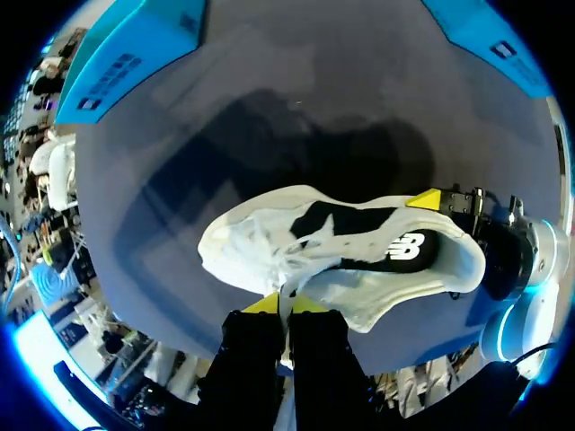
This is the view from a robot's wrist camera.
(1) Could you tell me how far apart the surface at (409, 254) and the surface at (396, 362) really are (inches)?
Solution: About 12 inches apart.
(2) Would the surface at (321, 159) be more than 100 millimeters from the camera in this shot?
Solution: Yes
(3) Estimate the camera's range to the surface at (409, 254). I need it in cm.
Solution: Approximately 17 centimeters.
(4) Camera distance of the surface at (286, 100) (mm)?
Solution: The depth is 188 millimeters.
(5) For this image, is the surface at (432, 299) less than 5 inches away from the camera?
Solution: No
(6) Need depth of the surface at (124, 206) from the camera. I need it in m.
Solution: It's 0.28 meters away.
